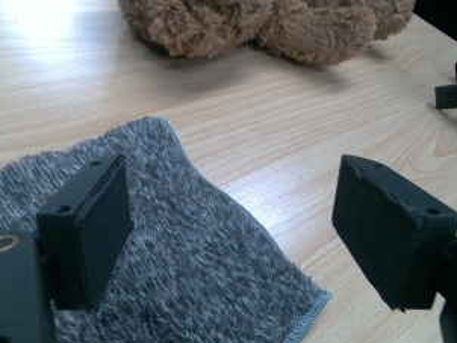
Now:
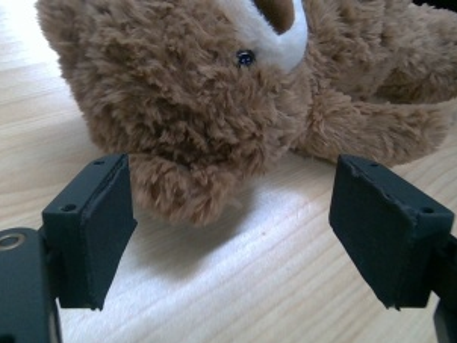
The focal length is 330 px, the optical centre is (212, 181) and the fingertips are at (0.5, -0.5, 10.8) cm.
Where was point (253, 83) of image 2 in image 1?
out of view
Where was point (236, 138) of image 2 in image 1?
out of view
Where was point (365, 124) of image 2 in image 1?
[316, 21]
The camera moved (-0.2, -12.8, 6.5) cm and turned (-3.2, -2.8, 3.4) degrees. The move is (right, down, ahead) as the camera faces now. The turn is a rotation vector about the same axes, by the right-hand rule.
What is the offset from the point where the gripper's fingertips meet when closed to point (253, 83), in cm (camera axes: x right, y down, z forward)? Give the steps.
Match in image 1: out of view, so can't triangulate
Depth by eye: about 15.3 cm
Right of the camera = (x - centre x) * depth / focal length = (253 - 212) * 15.3 / 330 = 1.9 cm
Down from the camera = (y - centre y) * depth / focal length = (83 - 181) * 15.3 / 330 = -4.5 cm
From the fingertips = (right, down, depth) - fingertips = (1.9, -4.5, 15.3) - (0.5, -0.5, 10.8) = (1.4, -4.0, 4.5) cm
Between the fingers? no
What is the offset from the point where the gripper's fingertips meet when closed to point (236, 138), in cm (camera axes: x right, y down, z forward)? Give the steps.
Match in image 1: out of view, so can't triangulate
Depth by eye: about 15.7 cm
Right of the camera = (x - centre x) * depth / focal length = (236 - 212) * 15.7 / 330 = 1.1 cm
Down from the camera = (y - centre y) * depth / focal length = (138 - 181) * 15.7 / 330 = -2.0 cm
From the fingertips = (right, down, depth) - fingertips = (1.1, -2.0, 15.7) - (0.5, -0.5, 10.8) = (0.6, -1.5, 4.9) cm
Between the fingers? no
